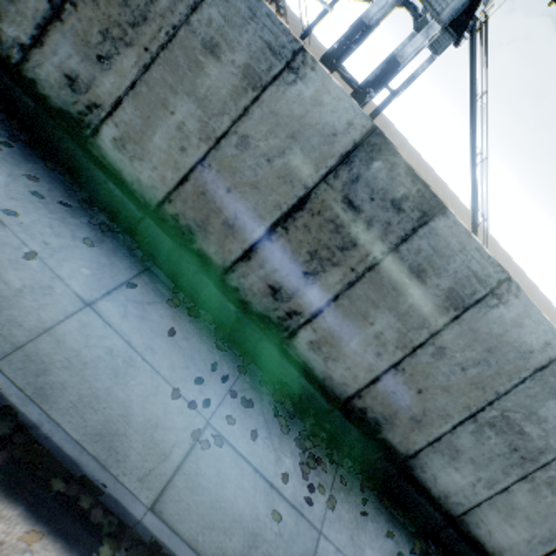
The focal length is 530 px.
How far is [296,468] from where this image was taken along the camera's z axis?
6.79m

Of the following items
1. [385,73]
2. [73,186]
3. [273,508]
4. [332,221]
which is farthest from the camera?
[385,73]

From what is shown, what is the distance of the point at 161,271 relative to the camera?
7.51 metres

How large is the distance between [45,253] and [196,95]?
2.53 m

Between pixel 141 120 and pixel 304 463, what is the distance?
15.9 ft

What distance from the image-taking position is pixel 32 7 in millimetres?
6821

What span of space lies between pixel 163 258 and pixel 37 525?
144 inches

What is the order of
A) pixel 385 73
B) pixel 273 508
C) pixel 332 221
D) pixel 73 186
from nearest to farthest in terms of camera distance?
pixel 273 508 → pixel 332 221 → pixel 73 186 → pixel 385 73

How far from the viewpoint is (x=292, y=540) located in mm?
5988

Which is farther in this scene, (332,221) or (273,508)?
(332,221)

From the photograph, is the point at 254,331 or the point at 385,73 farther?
the point at 385,73

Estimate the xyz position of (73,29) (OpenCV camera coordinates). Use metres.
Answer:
(-2.45, -3.05, 6.76)

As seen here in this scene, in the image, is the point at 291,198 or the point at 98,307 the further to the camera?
the point at 291,198

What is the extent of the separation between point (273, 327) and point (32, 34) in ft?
15.7

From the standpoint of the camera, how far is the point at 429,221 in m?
6.29

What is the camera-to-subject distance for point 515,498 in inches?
284

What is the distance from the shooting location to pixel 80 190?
24.1 ft

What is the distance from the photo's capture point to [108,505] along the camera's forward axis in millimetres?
4982

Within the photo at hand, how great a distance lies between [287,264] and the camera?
700cm

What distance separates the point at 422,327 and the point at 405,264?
2.91 feet

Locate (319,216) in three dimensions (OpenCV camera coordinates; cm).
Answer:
(56, -78, 666)

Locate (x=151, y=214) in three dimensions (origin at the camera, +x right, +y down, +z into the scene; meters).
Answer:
(-1.63, -0.85, 7.31)

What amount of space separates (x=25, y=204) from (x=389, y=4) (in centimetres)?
864
